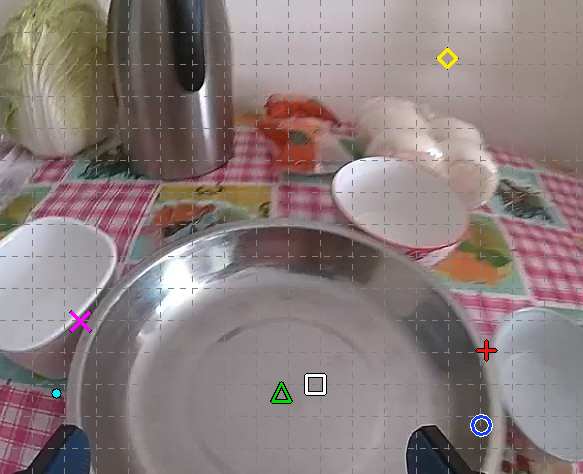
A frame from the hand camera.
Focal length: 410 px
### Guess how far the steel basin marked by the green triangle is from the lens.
22.1 cm

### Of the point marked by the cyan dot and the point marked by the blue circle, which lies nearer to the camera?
the point marked by the blue circle

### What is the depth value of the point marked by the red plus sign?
21.6 cm

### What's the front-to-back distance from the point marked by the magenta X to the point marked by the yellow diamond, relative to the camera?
30.9 cm

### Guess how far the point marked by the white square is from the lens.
22.7 cm

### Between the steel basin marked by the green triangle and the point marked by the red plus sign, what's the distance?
12.5 cm

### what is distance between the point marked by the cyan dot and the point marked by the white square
17.6 cm

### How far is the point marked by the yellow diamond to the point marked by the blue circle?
50.5 cm

